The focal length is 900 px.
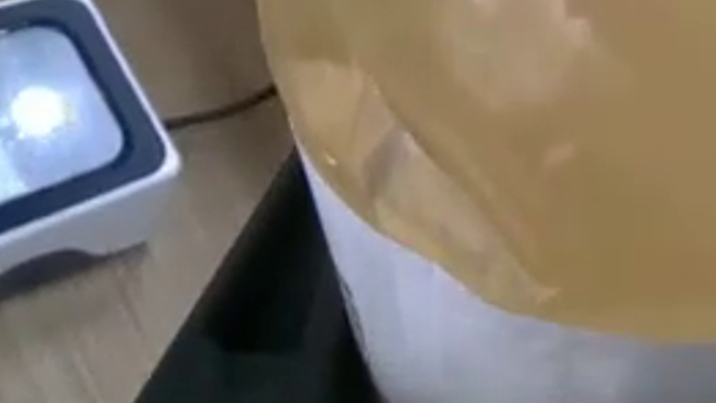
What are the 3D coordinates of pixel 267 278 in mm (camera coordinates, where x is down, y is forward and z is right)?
(7, 92, -8)

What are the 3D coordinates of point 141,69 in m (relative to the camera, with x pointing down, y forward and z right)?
(-0.064, 0.456, -0.101)

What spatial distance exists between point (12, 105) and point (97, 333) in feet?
0.326

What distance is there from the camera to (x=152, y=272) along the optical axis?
0.416 meters

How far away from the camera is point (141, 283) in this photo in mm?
412

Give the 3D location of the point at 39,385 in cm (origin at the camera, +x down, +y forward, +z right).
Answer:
(6.9, 38.0, -11.8)

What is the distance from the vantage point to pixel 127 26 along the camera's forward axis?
46.4 cm

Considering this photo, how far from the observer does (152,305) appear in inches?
16.14

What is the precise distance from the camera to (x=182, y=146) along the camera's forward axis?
1.463ft

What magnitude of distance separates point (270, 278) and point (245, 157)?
37.0 cm

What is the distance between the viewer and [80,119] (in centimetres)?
36.2

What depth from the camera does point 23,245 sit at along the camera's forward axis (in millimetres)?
339

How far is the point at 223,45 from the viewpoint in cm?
48.4

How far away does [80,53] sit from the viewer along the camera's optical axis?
37.2 centimetres
